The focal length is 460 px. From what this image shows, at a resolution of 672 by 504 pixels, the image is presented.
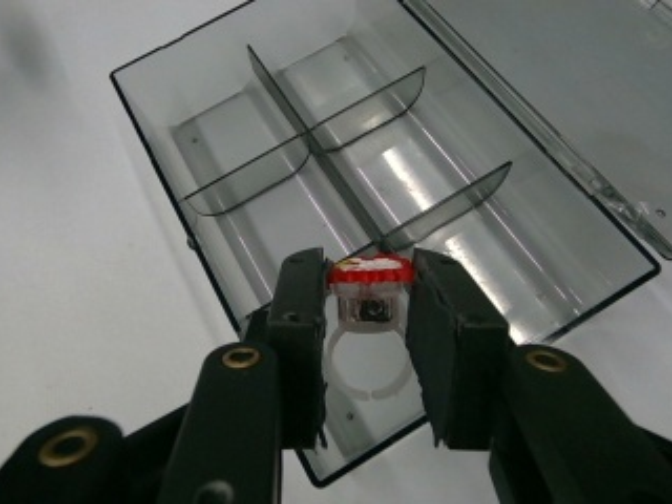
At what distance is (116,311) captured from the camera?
7.94 inches

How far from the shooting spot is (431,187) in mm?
206

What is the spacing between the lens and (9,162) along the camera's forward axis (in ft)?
0.786

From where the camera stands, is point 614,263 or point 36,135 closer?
point 614,263

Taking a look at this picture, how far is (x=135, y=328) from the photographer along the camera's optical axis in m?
0.198

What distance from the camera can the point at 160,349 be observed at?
19.3 cm

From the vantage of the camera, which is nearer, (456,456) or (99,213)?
(456,456)

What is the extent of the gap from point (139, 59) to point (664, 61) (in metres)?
0.241

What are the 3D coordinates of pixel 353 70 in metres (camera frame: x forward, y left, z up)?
(0.237, -0.009, 0.094)

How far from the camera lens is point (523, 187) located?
0.202 metres

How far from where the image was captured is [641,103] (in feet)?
0.695

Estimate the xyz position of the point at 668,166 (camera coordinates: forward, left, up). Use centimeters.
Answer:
(19.9, -14.2, 3.6)

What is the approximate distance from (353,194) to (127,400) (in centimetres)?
13.0

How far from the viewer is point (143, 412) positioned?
0.604ft

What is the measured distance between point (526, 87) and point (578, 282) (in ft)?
0.322

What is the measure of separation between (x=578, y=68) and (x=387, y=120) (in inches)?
3.75

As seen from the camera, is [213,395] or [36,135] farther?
[36,135]

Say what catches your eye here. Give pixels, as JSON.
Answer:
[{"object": "small ring", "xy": [366, 305]}, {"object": "open clear box", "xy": [192, 95]}]
